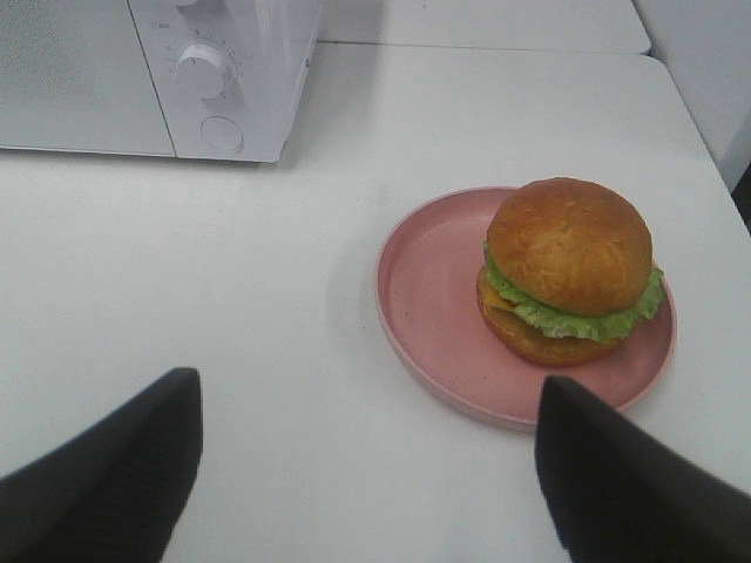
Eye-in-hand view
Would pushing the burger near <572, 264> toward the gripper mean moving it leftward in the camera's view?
yes
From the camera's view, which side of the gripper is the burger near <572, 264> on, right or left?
right
